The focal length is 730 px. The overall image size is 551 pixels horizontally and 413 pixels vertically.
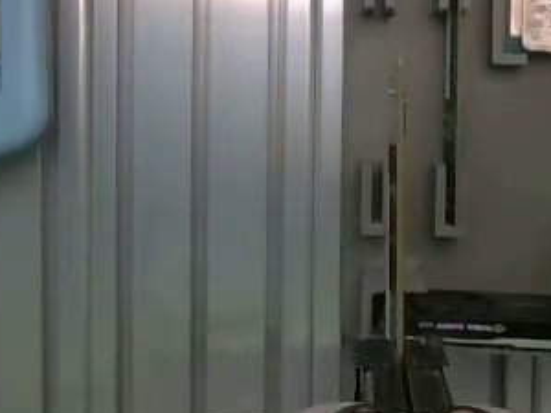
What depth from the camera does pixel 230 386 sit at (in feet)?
1.31

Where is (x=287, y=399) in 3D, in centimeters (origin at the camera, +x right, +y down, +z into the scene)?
(0.8, 10.1, 39.8)

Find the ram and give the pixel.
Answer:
(395,226)

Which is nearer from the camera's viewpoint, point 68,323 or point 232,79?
point 232,79

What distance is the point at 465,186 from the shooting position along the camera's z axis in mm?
364

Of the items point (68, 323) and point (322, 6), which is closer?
point (322, 6)

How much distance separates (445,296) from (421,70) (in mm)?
113

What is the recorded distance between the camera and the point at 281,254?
387 millimetres

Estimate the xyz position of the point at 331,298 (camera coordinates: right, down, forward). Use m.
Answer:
(0.030, 0.048, 0.388)

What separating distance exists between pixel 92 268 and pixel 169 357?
2.43 inches

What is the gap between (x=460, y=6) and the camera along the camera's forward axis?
12.84 inches

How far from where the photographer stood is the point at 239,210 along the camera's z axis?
0.39 metres

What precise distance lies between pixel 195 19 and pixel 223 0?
0.058 ft

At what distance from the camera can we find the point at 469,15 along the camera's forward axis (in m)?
0.35

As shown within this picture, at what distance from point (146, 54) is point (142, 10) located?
23 mm

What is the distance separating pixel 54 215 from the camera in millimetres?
397

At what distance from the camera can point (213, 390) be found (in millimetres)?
401
